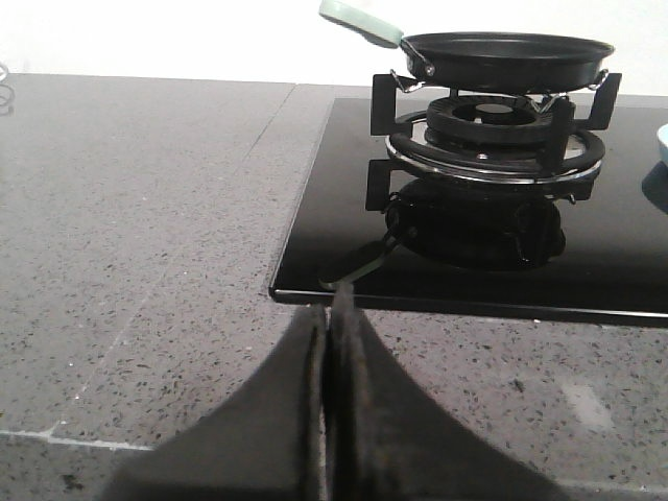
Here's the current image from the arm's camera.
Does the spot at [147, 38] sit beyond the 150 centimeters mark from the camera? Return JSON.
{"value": false}
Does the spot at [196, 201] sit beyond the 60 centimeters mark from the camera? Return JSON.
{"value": false}
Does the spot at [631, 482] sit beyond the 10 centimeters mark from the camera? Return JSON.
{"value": true}
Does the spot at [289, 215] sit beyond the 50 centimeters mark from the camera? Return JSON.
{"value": false}
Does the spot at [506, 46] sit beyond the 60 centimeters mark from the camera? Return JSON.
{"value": false}
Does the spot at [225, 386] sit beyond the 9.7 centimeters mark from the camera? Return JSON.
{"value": true}
